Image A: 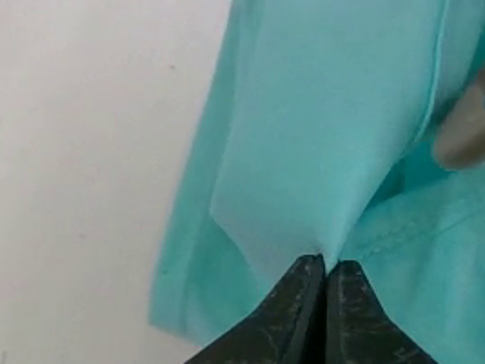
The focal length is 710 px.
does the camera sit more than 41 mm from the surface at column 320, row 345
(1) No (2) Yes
2
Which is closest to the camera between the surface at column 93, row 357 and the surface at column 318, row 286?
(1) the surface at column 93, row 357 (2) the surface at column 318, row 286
2
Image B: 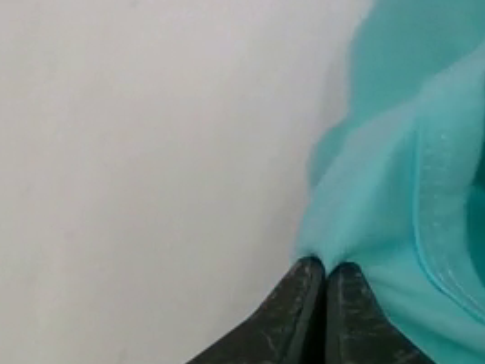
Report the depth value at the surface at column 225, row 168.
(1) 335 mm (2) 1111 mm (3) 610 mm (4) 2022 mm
1
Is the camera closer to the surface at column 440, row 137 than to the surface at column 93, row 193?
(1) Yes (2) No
1
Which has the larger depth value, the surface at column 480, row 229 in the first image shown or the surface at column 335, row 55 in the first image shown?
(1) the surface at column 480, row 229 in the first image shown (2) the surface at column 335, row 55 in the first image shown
1
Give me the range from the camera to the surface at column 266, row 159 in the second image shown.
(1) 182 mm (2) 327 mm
2
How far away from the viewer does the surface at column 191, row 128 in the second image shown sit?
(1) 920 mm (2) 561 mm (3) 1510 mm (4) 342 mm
4
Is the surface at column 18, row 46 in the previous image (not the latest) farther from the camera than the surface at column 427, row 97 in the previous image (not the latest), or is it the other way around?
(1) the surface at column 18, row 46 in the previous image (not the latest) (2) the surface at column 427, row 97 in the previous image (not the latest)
1
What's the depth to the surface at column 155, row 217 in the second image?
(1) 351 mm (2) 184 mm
1
